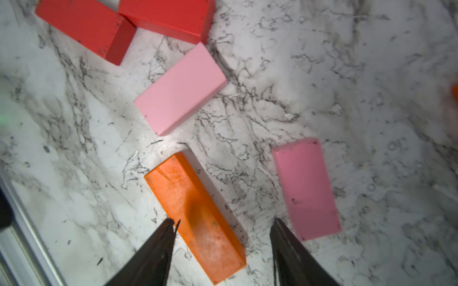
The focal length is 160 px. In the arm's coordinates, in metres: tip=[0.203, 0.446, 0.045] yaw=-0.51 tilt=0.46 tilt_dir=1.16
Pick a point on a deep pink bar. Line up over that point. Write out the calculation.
Deep pink bar: pixel (307, 187)
Going straight down, the gripper lands at: (227, 209)
Offset right in the picture ≈ 0.053 m
Offset up in the picture ≈ 0.022 m
Picture right, in the arm's axes = (cos(yaw), sin(yaw)) = (cos(-0.51), sin(-0.51)) = (0.873, -0.488)
Picture up, in the arm's axes = (-sin(yaw), cos(yaw)) = (0.488, 0.873)
Move = offset right * picture right + offset up * picture up = 0.053 * (0.873, -0.488) + 0.022 * (0.488, 0.873) = (0.057, -0.007) m
Goal = tip + move = (0.203, 0.446) + (0.057, -0.007) = (0.260, 0.439) m
Length of the move = sqrt(0.057^2 + (-0.007)^2) = 0.057 m
Lined up before moving (within 0.02 m)? 0.057 >= 0.02, so no
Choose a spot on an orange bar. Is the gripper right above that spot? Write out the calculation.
Orange bar: pixel (195, 218)
Going straight down, the gripper lands at: (227, 209)
Offset right in the picture ≈ -0.022 m
Offset up in the picture ≈ -0.001 m
Picture right, in the arm's axes = (cos(yaw), sin(yaw)) = (cos(-0.51), sin(-0.51)) = (0.873, -0.488)
Picture up, in the arm's axes = (-sin(yaw), cos(yaw)) = (0.488, 0.873)
Move = offset right * picture right + offset up * picture up = -0.022 * (0.873, -0.488) + (-0.001) * (0.488, 0.873) = (-0.020, 0.010) m
Goal = tip + move = (0.203, 0.446) + (-0.020, 0.010) = (0.183, 0.456) m
Length of the move = sqrt((-0.020)^2 + 0.010^2) = 0.022 m
Lined up (within 0.02 m)? 0.022 >= 0.02, so no
